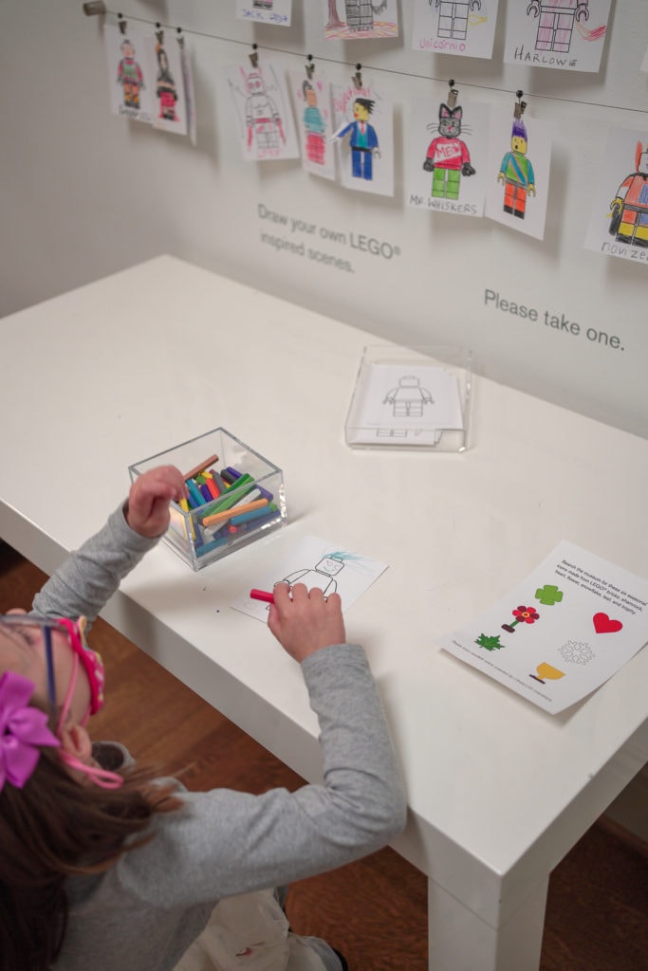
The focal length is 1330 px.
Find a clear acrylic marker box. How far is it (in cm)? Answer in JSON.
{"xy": [219, 496], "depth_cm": 141.4}
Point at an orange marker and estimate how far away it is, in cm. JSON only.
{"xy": [233, 512], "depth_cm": 139.3}
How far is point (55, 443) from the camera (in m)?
1.57
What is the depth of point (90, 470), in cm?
152.4
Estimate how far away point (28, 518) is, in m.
1.45
